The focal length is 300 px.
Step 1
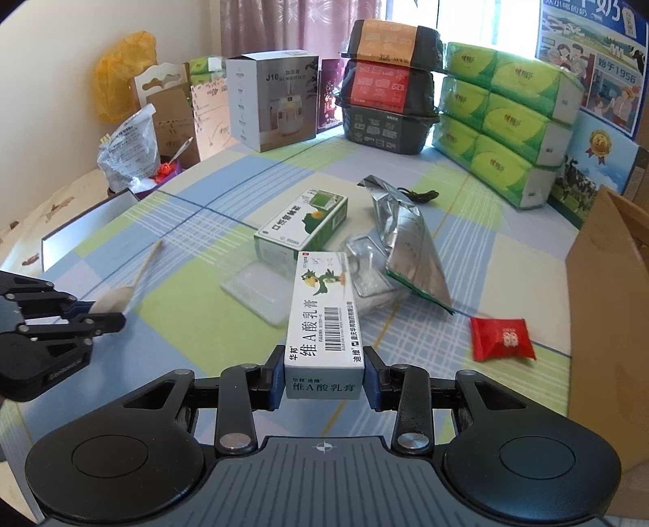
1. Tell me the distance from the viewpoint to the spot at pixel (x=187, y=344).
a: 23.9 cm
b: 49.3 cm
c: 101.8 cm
a
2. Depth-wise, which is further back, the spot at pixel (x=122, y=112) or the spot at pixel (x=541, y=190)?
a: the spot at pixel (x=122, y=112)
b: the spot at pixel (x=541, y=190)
a
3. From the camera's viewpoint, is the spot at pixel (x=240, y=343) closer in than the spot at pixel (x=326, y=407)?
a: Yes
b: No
b
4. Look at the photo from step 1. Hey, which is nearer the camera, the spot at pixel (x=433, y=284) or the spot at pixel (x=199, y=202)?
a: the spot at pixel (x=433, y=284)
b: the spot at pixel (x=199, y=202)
a
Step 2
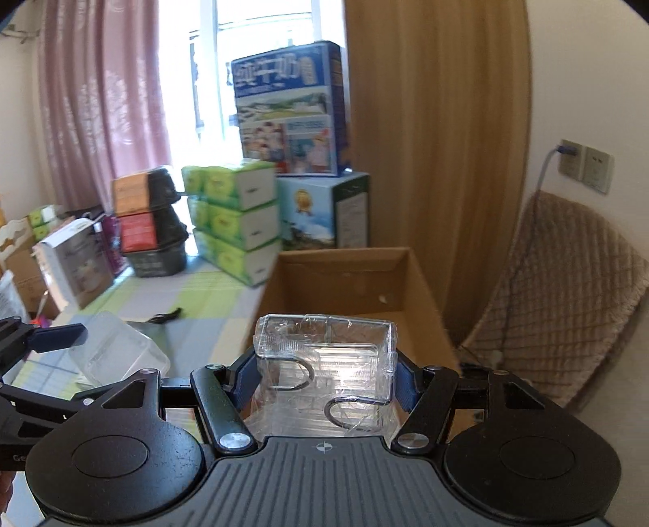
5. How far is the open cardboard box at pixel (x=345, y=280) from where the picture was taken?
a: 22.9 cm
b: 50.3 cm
b
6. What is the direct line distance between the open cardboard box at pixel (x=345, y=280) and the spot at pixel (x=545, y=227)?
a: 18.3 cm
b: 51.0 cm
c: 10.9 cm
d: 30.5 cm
b
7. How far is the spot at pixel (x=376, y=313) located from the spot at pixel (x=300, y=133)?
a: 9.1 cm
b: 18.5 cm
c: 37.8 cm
c
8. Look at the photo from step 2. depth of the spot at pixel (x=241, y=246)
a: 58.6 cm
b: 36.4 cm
a
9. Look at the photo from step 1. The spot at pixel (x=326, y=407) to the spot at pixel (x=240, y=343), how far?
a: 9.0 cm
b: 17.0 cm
a
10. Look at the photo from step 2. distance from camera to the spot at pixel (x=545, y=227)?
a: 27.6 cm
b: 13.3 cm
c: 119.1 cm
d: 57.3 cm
d
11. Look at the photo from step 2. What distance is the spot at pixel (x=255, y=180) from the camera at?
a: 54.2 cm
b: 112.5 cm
a
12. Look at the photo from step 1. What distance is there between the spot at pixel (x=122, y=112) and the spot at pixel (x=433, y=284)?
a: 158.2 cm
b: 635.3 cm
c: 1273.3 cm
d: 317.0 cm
a
